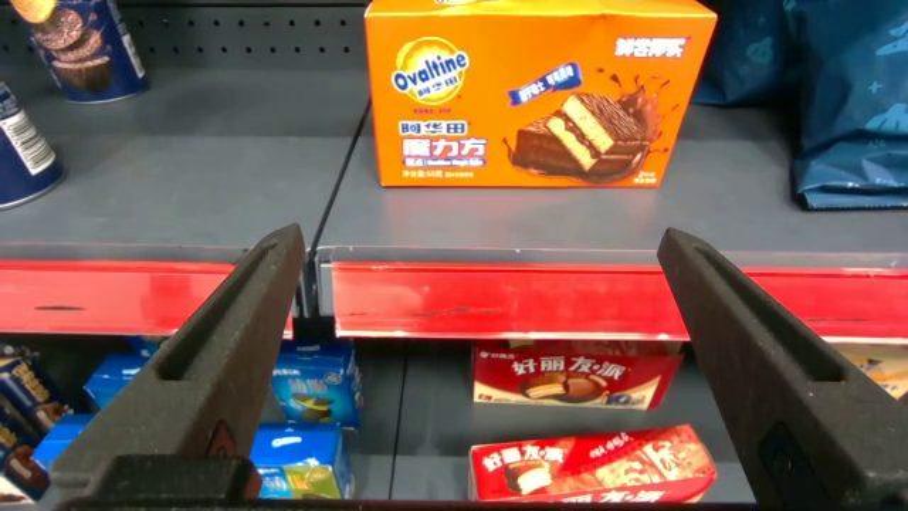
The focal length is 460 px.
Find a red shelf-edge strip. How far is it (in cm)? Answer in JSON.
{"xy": [64, 297], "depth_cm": 24.7}
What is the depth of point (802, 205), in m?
0.27
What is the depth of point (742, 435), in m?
0.09
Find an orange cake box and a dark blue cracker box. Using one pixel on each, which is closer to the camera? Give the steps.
Orange cake box: pixel (531, 90), depth: about 24.3 cm
Dark blue cracker box: pixel (317, 383), depth: about 53.0 cm
Depths: 24.3 < 53.0
Closer: orange cake box
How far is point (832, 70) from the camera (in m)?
0.26
